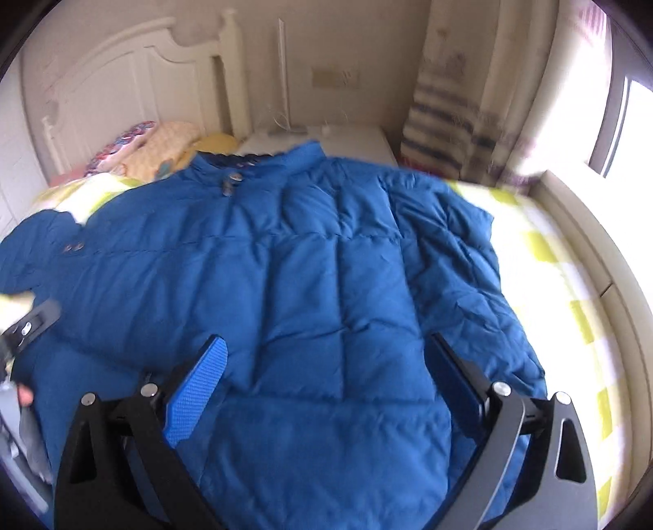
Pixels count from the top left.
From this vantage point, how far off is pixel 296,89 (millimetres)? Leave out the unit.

811

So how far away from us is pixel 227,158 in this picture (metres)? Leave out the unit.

0.328

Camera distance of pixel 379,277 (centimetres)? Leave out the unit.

16.3

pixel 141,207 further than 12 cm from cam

Yep

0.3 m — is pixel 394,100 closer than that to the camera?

Nope

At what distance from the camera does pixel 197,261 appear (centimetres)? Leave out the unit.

18.0

